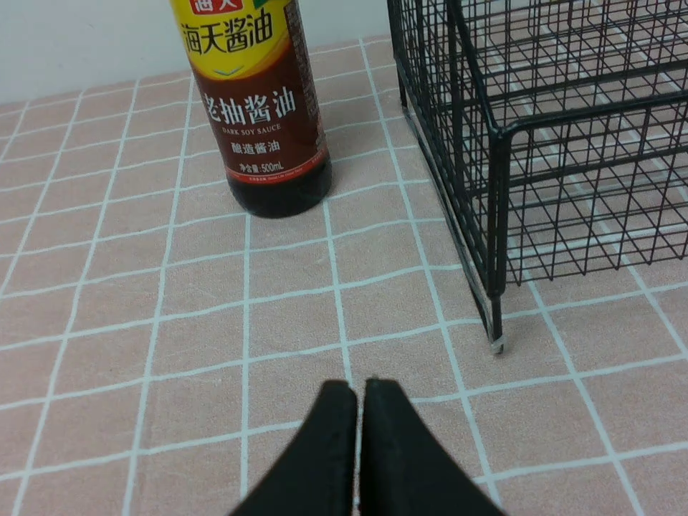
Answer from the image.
Input: What's the camera depth reading for the surface at (526, 433)? I need it in cm.
Output: About 25.7 cm.
Input: What's the additional depth of the surface at (362, 246) compared with the surface at (681, 451)? I need it in cm.
Output: About 11.5 cm.
Input: Please compare the surface at (507, 50) and the surface at (659, 362) and say which is nearer to the camera.
Output: The surface at (659, 362).
Input: Report the depth value at the surface at (297, 141). I need it in cm.
Output: About 35.2 cm.
Input: Tell me the distance from the camera to the surface at (61, 43). I need it in cm.
Output: About 53.8 cm.
Input: Not the pixel distance, the real one: how far is the surface at (297, 141) from the surface at (526, 433)? I need it in cm.
Output: About 19.1 cm.
Input: How much is the distance from the surface at (362, 246) to the surface at (61, 43)? I need it in cm.
Output: About 34.7 cm.
Input: I'd like to know the distance between the surface at (659, 362) and the surface at (507, 50). I need it in cm.
Output: About 28.5 cm.
